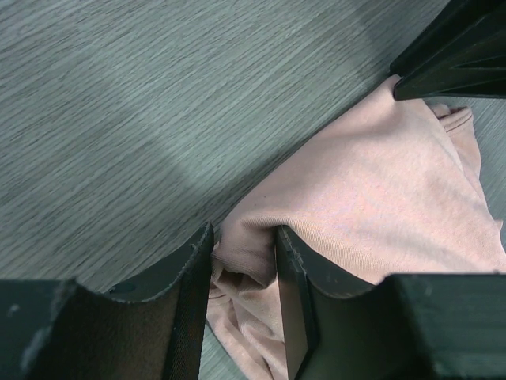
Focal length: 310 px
Query: camera to the pink cloth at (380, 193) distance pls
(A) 18.1 centimetres (B) 4.1 centimetres (C) 8.6 centimetres (D) 1.9 centimetres
Result: A
Query: Is the pink cloth on the gripper's right or left side?
(A) left (B) right
Result: B
